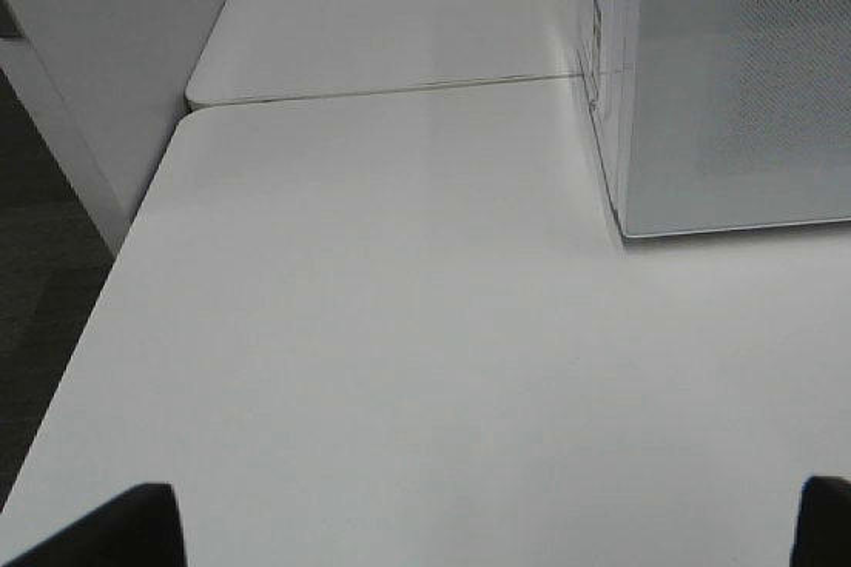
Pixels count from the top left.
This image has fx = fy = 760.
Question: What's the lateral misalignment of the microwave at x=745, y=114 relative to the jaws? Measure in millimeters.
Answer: Right: 153 millimeters

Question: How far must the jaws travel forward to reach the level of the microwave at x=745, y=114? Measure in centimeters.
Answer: 35.8 centimeters

